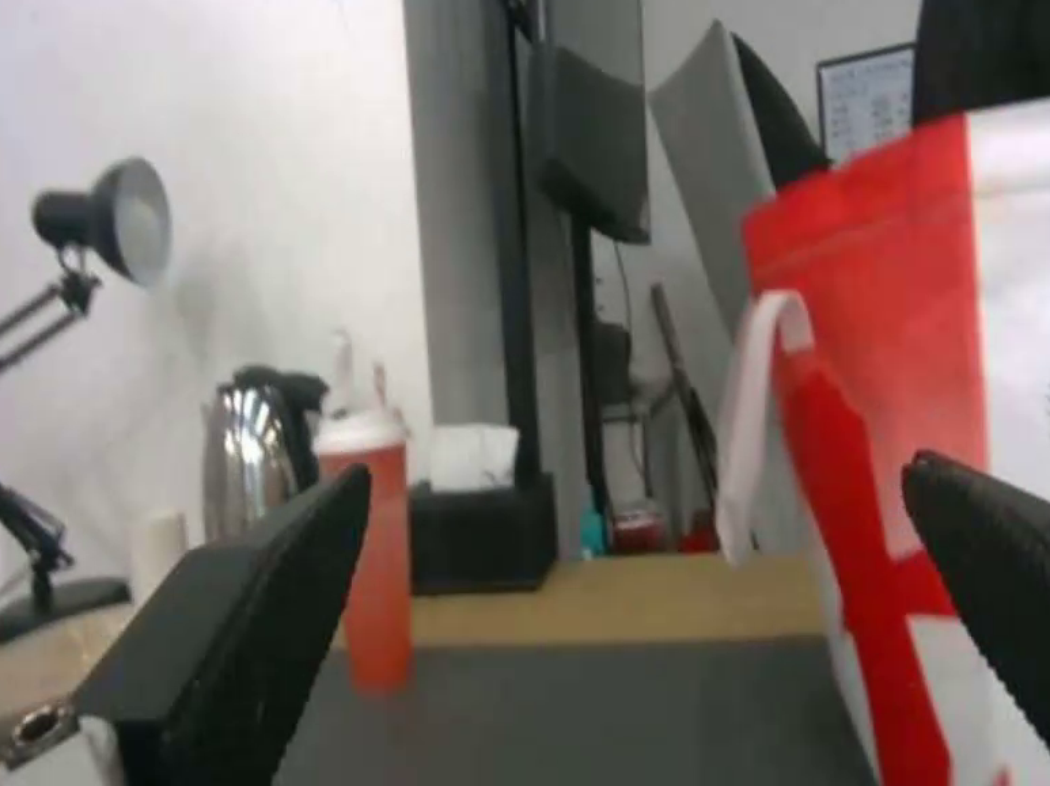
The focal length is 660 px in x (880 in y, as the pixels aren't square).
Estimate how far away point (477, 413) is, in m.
1.081
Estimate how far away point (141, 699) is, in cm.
7.0
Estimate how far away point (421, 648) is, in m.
0.691
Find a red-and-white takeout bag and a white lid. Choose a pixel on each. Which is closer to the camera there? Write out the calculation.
Red-and-white takeout bag: at (999, 295), depth ≈ 26.8 cm
White lid: at (370, 431), depth ≈ 59.0 cm
Depths: 26.8 < 59.0
Answer: red-and-white takeout bag
